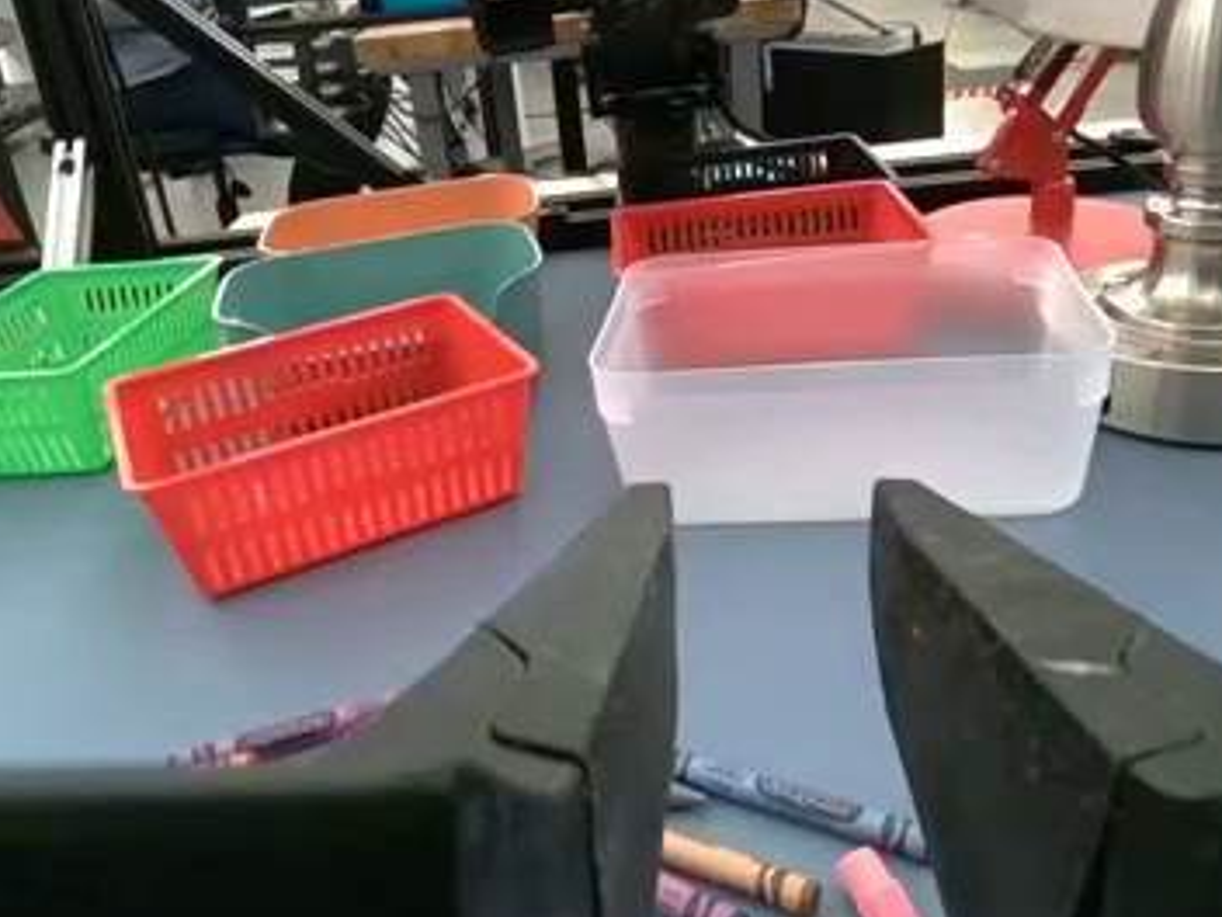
Would the red basket seen at 328,435 make it through a 6 centimeters-wide passage?
Answer: no
